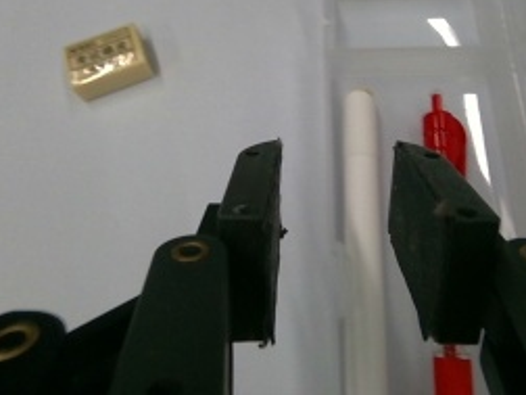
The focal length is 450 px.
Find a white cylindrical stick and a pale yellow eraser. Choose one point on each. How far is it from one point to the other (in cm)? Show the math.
White cylindrical stick: at (364, 320), depth ≈ 14.5 cm
Pale yellow eraser: at (105, 59), depth ≈ 18.8 cm
Difference in the image plane ≈ 13.6 cm
Depth difference = 18.8 − 14.5 = 4.3 cm
Total distance = √(difference in the image plane² + depth difference²) = √(13.6² + 4.3²) = 14.3 cm
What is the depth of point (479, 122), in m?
0.181
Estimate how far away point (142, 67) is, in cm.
19.1
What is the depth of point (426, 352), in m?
0.151
